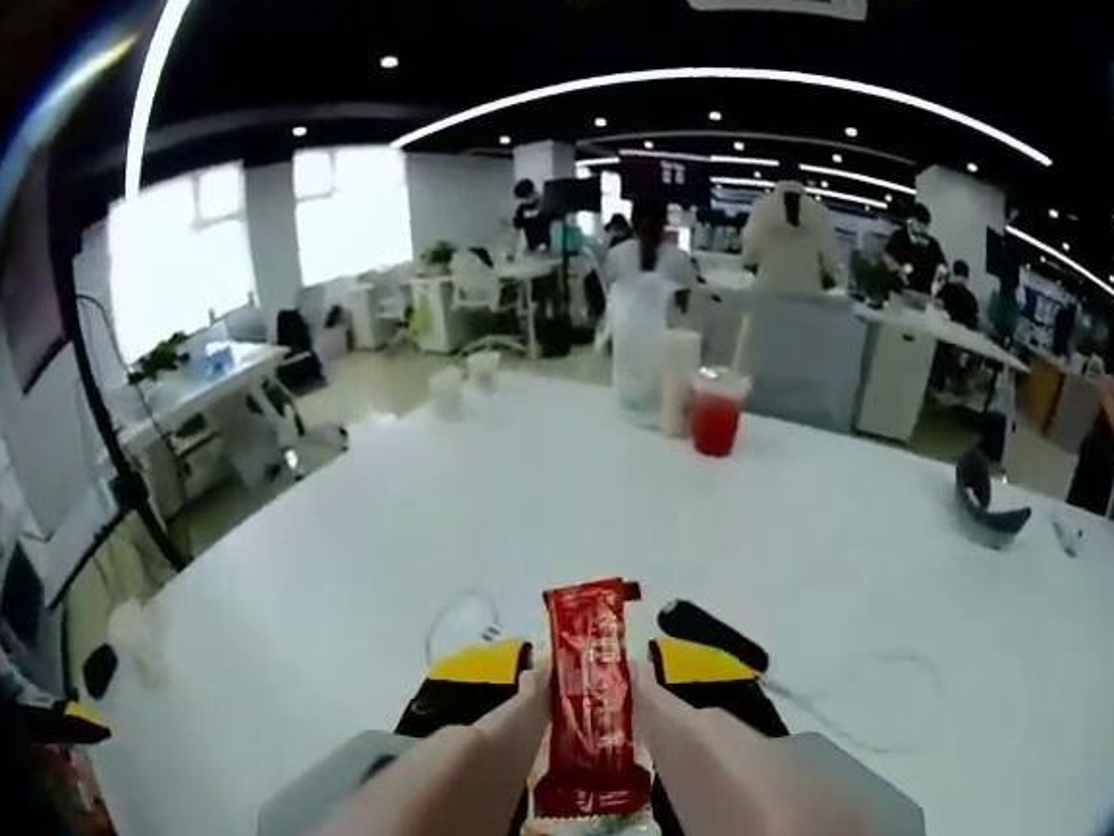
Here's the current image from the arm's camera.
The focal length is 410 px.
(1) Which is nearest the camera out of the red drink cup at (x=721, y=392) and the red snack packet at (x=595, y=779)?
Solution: red snack packet
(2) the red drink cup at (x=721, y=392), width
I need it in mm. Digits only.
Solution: 75
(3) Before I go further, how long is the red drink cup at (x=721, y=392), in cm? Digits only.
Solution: 13.3
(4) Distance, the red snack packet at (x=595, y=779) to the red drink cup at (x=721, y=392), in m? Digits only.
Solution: 0.555
